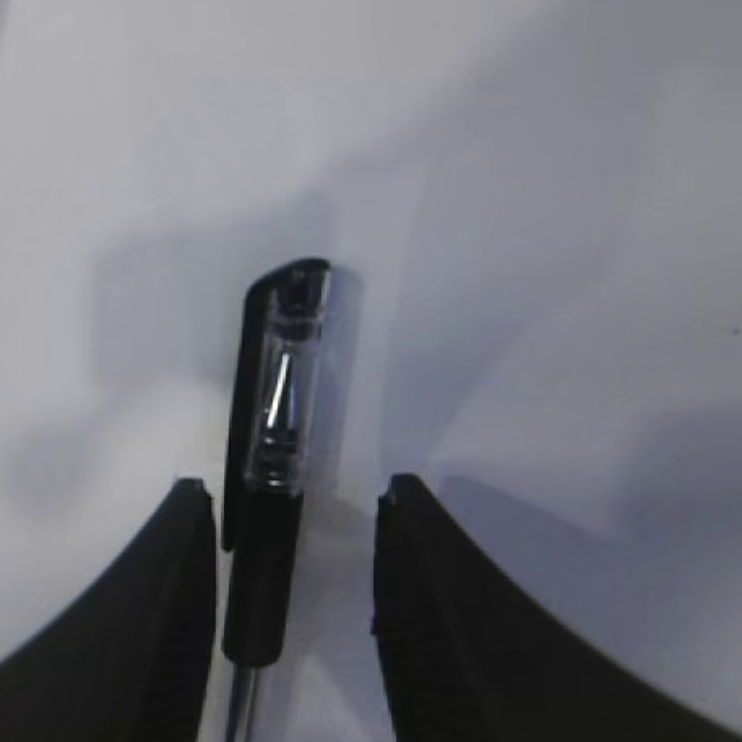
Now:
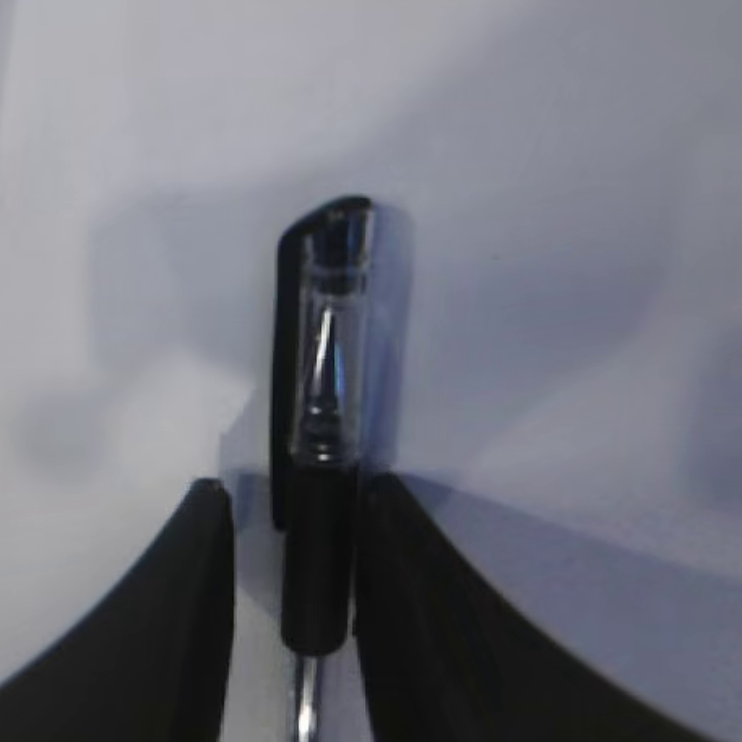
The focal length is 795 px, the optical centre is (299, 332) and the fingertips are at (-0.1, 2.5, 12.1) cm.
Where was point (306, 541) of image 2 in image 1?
[253, 560]
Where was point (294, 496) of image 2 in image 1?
[244, 519]
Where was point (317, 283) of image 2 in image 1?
[279, 330]
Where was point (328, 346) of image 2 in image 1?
[285, 385]
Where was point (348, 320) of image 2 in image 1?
[303, 363]
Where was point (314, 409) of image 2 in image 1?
[268, 440]
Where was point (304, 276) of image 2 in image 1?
[268, 324]
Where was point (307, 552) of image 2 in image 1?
[254, 571]
